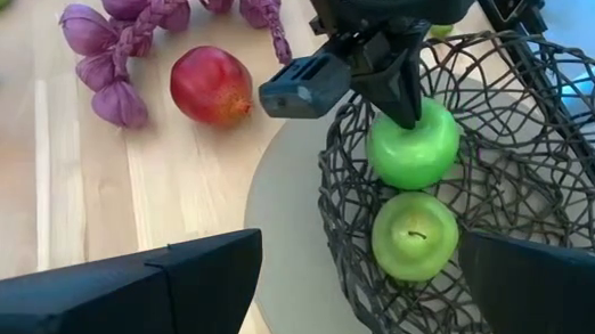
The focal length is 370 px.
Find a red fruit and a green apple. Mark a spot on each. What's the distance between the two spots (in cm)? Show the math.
Red fruit: pixel (210, 87), depth: about 35.2 cm
Green apple: pixel (415, 225), depth: about 28.7 cm
Offset across the image: about 21.9 cm
Depth offset = 35.2 - 28.7 = 6.5 cm
Total distance = sqrt(offset across the image^2 + depth offset^2) = sqrt(21.9^2 + 6.5^2) = 22.8 cm
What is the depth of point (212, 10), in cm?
45.6
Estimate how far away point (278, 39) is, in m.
0.39
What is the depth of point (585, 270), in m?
0.07
